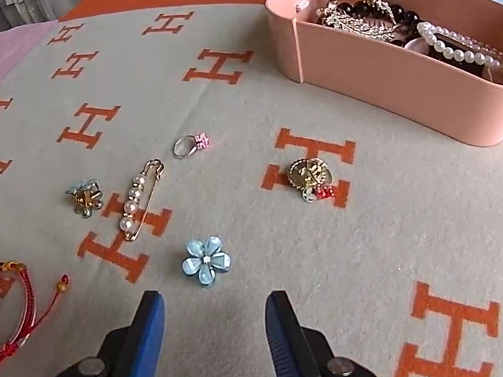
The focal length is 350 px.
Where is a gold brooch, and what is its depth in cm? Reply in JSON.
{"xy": [312, 177], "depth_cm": 17.0}
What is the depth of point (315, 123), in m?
0.196
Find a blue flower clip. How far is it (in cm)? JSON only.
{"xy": [206, 260], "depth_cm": 15.2}
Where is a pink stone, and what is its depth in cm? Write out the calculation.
Position in the image: (190, 145)
Endpoints: (172, 152), (207, 136)
Size in the image = sqrt((207 - 172)**2 + (152 - 136)**2) = 38 px
Actual size ~ 2.4 cm
Depth = focal length * actual size / size in the image = 350 * 2.4 / 38 = 22.1 cm
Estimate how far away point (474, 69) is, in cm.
16.6
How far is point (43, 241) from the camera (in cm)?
20.2
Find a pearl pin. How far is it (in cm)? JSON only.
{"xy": [136, 205], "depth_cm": 19.2}
